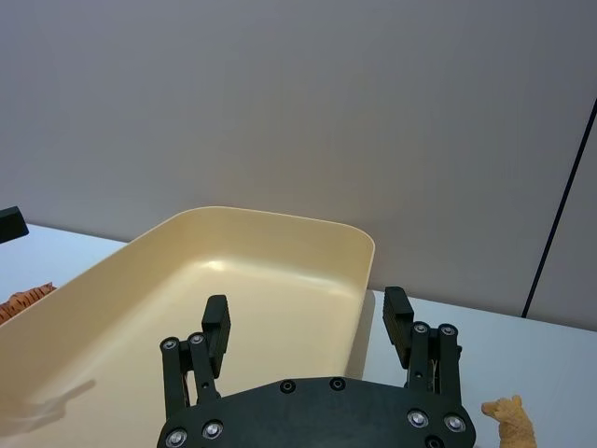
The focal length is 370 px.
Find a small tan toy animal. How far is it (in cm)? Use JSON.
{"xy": [508, 421], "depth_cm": 23.3}
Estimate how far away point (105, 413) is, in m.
0.300
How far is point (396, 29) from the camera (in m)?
0.347
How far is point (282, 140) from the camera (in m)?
0.422
